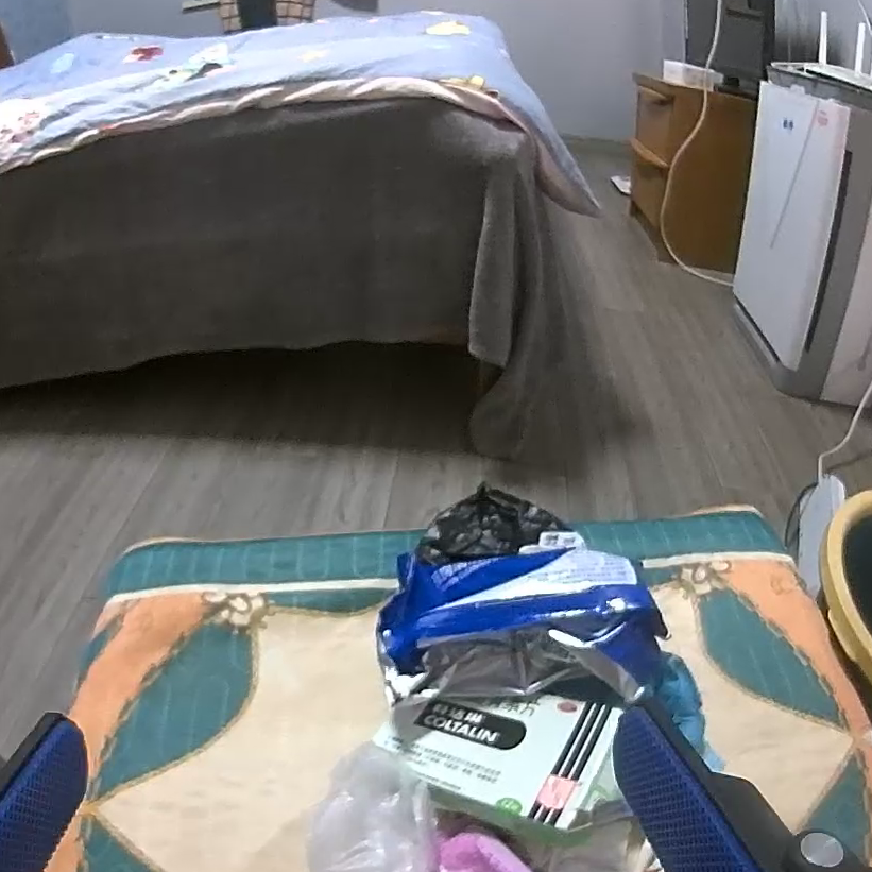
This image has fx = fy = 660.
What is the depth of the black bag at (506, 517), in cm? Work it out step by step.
Physical size ≈ 8.5 cm
Edges: (426, 529), (551, 512)
Size in the image = √((551 - 426)² + (529 - 512)²) = 126 px
Distance = focal length · physical size / size in the image = 660 · 8.5 / 126 = 44.5 cm
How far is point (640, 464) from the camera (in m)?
0.886
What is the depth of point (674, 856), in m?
0.082
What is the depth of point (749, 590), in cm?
40.4
